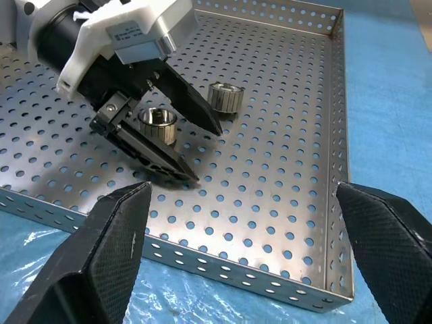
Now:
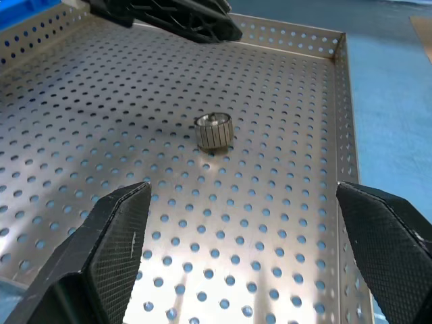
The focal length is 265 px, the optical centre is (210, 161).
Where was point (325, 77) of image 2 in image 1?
[322, 52]
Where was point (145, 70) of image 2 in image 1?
hidden
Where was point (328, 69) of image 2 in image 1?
[325, 45]
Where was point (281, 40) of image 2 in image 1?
[281, 16]
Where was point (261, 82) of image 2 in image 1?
[262, 55]
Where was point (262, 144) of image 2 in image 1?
[262, 110]
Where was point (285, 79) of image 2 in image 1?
[284, 53]
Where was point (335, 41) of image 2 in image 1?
[333, 18]
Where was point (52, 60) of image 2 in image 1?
hidden
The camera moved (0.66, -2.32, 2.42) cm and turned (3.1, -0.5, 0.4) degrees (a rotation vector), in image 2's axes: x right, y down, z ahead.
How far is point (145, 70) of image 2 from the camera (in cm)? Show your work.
Same point in image 1: hidden, so can't triangulate
Estimated depth ≈ 34.2 cm
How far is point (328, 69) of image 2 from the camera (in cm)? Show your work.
Same point in image 1: (325, 45)
Lens distortion: small
Without the rotation = (325, 45) rotated by (-3.1, 0.5, -0.4) degrees = (324, 61)
Disparity in y = 61 - 69 = -8 px, too small to triangulate
Estimated depth ≈ 37.5 cm
